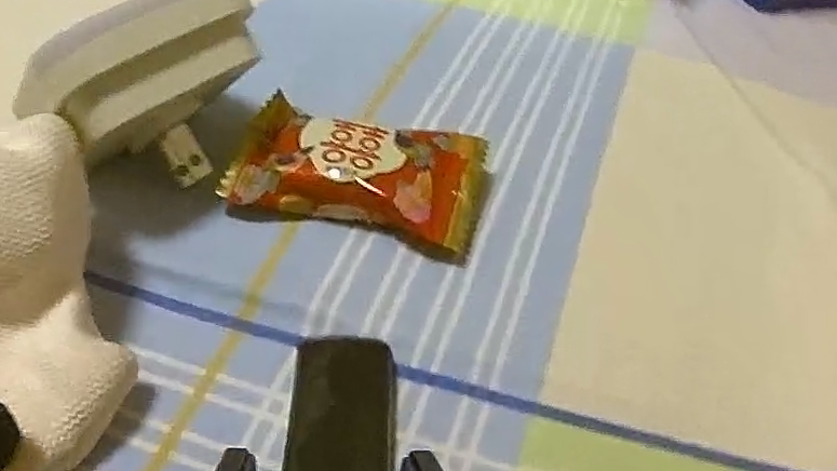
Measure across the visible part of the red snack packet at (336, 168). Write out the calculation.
Real size ≈ 6.8 cm
Opposite edges: (242, 148), (481, 200)
Size in the image = sqrt((481 - 242)^2 + (200 - 148)^2) = 245 px
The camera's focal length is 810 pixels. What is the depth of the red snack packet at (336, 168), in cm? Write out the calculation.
Distance = focal length * real size / size in the image = 810 * 6.8 / 245 = 22.5 cm
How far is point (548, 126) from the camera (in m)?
0.255
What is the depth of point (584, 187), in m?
0.235
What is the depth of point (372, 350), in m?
0.183
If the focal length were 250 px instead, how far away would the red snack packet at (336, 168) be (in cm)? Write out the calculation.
Distance = focal length * real size / size in the image = 250 * 6.8 / 245 = 6.9 cm
